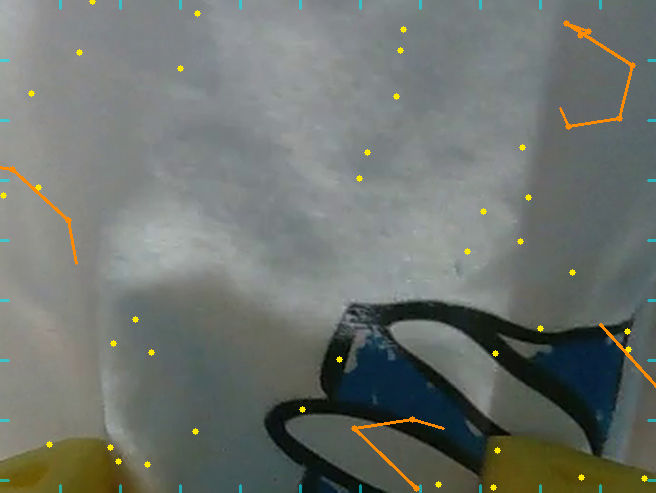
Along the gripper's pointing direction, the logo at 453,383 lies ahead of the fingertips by 8 mm.
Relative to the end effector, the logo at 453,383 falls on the right.
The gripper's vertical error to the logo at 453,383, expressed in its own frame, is 8 mm up.
